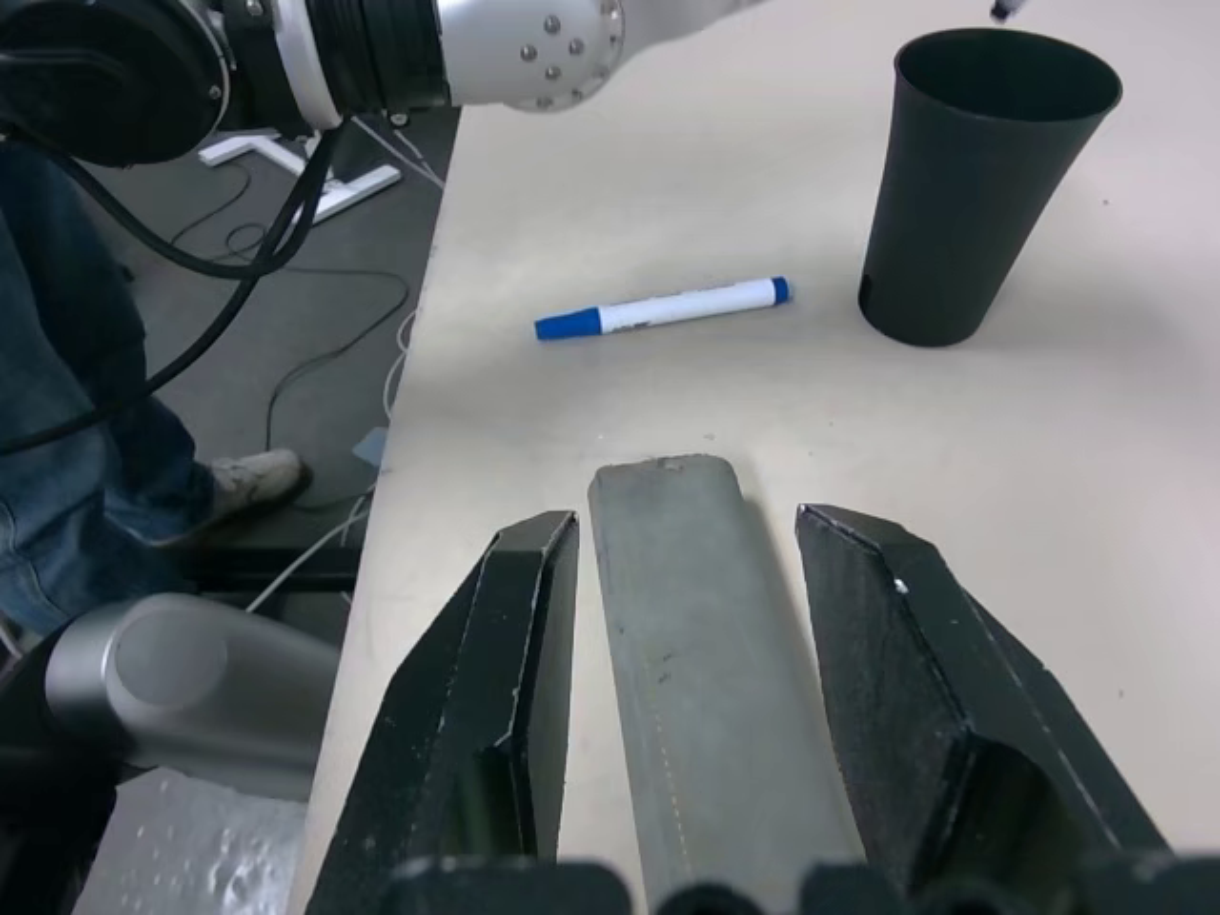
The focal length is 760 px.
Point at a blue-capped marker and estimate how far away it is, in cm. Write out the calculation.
Location: (755, 294)
Opposite edges: (535, 330), (788, 289)
Apparent size = sqrt((788 - 535)**2 + (330 - 289)**2) = 256 px
Physical size ~ 12.0 cm
Distance from the camera = focal length * physical size / apparent size = 760 * 12.0 / 256 = 35.6 cm
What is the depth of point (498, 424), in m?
0.326
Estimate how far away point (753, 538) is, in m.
0.268
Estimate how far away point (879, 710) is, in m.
0.074
